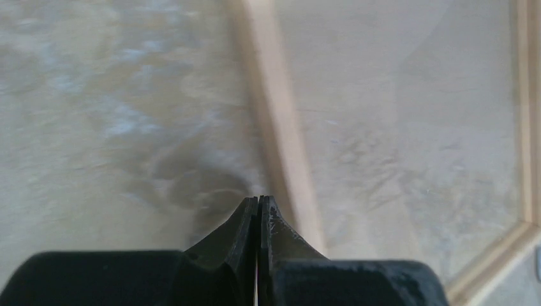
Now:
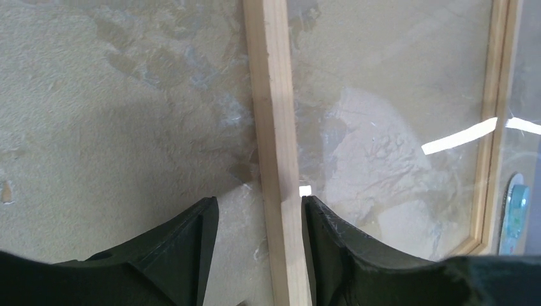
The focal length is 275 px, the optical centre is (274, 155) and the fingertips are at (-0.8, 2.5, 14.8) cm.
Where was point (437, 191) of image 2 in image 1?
[438, 198]
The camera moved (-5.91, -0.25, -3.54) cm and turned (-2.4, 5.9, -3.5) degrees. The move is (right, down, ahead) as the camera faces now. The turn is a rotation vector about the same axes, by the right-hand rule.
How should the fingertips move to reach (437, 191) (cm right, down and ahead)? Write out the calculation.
In image 1: (438, 198)
Lens distortion: small
Without the rotation = (438, 198) rotated by (2.4, -5.9, 3.5) degrees = (399, 193)
Disparity in x = 399 - 437 = -38 px
Pixels from centre = 399 - 274 = 125 px
Depth = (focal length · move right - pixels from centre · move ahead) / disparity = (275 · (-5.91) - 125 · (-3.54)) / (-38) = (-1625.25 - (-442.5)) / (-38) = -1182.75 / (-38) = 31.1 cm
Right of the camera ≈ 18.7 cm
Down from the camera ≈ 4.1 cm
Offset = (right, down, depth) - fingertips = (18.7, 4.1, 31.1) - (-0.8, 2.5, 14.8) = (19.5, 1.6, 16.3) cm
Would the fingertips close on that exact spot? no
